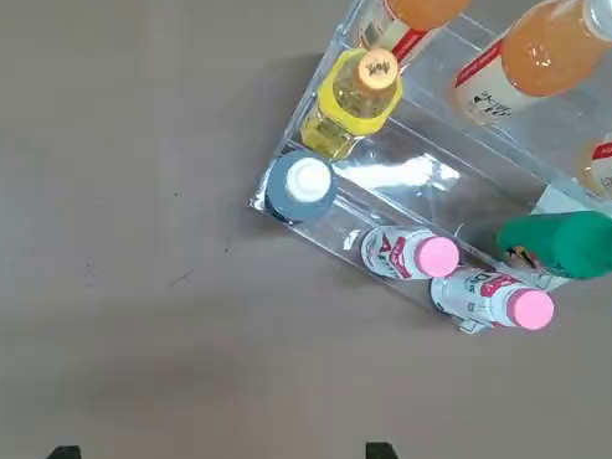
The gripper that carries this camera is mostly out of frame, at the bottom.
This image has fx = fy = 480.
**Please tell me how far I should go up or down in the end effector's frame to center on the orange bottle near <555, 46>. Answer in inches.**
Go 7.3 inches up.

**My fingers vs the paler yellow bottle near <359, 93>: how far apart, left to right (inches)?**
Probably 3.3 inches to the right.

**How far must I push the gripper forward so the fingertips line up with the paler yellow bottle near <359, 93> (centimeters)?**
About 21.6 centimeters along the axis.

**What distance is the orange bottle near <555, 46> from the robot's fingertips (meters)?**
Something like 0.325 meters.

